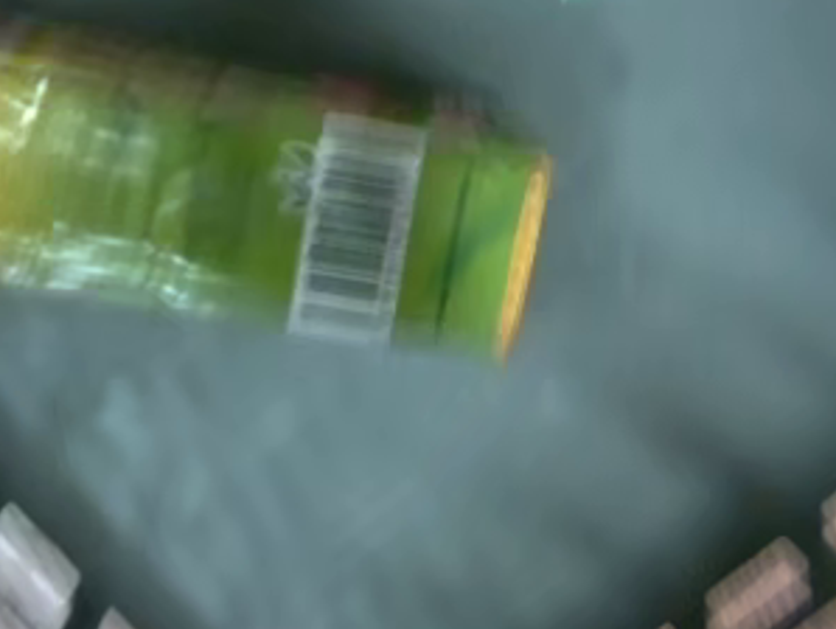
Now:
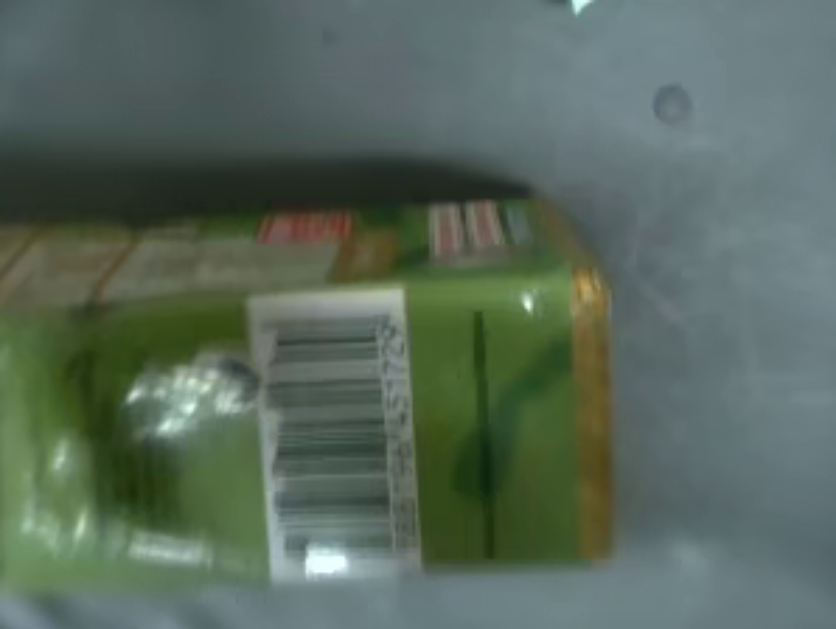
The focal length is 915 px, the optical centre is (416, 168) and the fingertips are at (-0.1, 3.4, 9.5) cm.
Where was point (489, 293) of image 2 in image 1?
[482, 150]
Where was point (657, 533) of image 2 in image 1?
[533, 361]
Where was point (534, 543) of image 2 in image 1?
[464, 340]
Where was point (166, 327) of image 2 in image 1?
[265, 118]
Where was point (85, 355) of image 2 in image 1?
[206, 124]
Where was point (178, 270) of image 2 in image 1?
[264, 87]
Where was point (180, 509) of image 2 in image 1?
[242, 251]
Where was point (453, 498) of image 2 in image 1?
[422, 295]
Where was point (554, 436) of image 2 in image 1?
[495, 270]
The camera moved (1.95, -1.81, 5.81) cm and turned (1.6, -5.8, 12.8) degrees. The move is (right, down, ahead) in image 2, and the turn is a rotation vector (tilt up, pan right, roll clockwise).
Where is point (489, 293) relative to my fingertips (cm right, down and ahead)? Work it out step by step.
Same point in image 1: (482, 150)
Lens distortion: small
Without the rotation = (482, 150) rotated by (-1.6, 5.8, -12.8) degrees = (572, 151)
Parallax in y = 151 - 293 = -142 px
Pixels from centre = 151 - 168 = -17 px
Depth = (focal length * move down - pixels from centre * move ahead) / parallax = (915 * (-1.81) - (-17) * 5.81) / (-142) = (-1656.15 - (-98.77)) / (-142) = -1557.38 / (-142) = 11.0 cm
Right of the camera = (x - centre x) * depth / focal length = (489 - 416) * 11.0 / 915 = 0.9 cm
Down from the camera = (y - centre y) * depth / focal length = (293 - 168) * 11.0 / 915 = 1.5 cm
From the fingertips = (right, down, depth) - fingertips = (0.9, 1.5, 11.0) - (-0.1, 3.4, 9.5) = (1.0, -1.9, 1.5) cm
If I closed now, would that point be between the fingertips? no
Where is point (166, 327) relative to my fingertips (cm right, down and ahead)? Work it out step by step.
Same point in image 1: (265, 118)
Lens distortion: small
Without the rotation = (265, 118) rotated by (-1.6, 5.8, -12.8) degrees = (354, 168)
Parallax in x = 354 - 166 = 188 px
Pixels from centre = 354 - 416 = -62 px
Depth = (focal length * move right - pixels from centre * move ahead) / parallax = (915 * 1.95 - (-62) * 5.81) / 188 = (1784.25 - (-360.22)) / 188 = 2144.47 / 188 = 11.4 cm
Right of the camera = (x - centre x) * depth / focal length = (166 - 416) * 11.4 / 915 = -3.1 cm
Down from the camera = (y - centre y) * depth / focal length = (327 - 168) * 11.4 / 915 = 2.0 cm
From the fingertips = (right, down, depth) - fingertips = (-3.1, 2.0, 11.4) - (-0.1, 3.4, 9.5) = (-3.0, -1.4, 1.9) cm
If I closed now, would that point be between the fingertips? no
